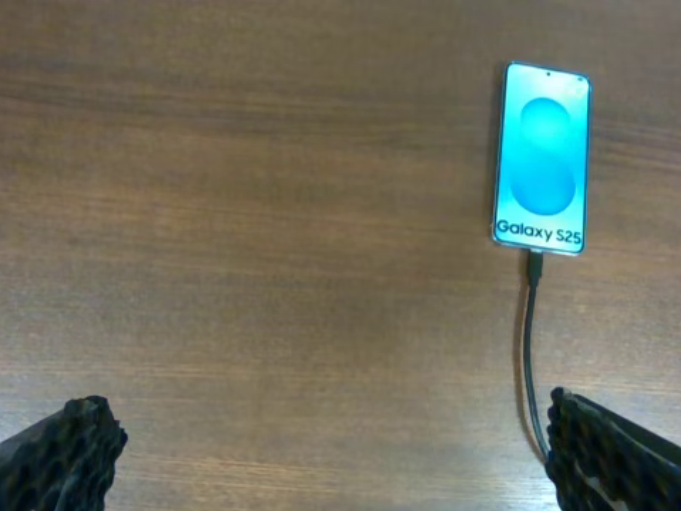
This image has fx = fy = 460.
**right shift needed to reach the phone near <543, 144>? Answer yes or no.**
Yes

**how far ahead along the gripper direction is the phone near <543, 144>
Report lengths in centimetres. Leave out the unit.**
27.8

